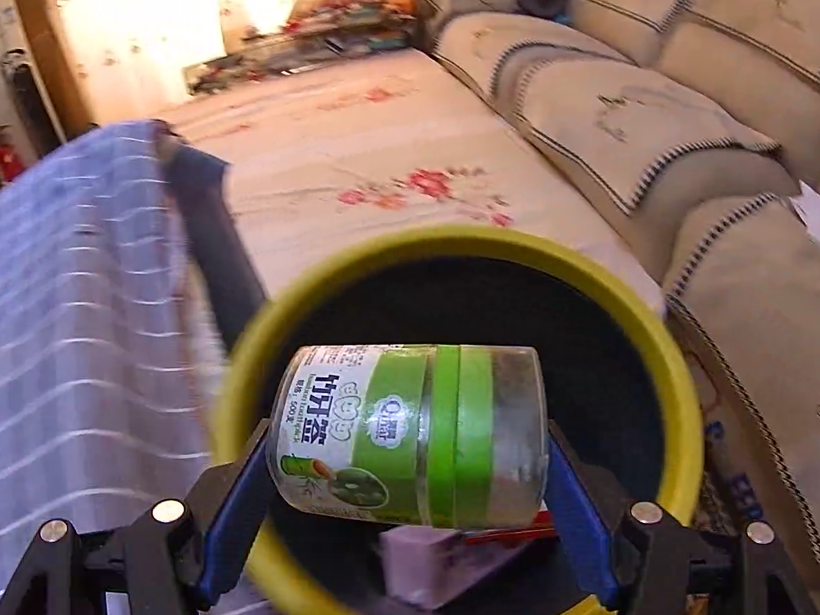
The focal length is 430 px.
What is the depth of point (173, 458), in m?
0.174
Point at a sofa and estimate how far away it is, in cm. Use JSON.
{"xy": [722, 158], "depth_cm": 66.0}
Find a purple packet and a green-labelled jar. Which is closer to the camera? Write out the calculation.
Purple packet: at (432, 566), depth ≈ 21.5 cm
Green-labelled jar: at (411, 435), depth ≈ 10.2 cm
Compare the depths: 10.2 < 21.5
Answer: green-labelled jar
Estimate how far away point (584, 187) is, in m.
0.976
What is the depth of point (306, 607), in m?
0.131
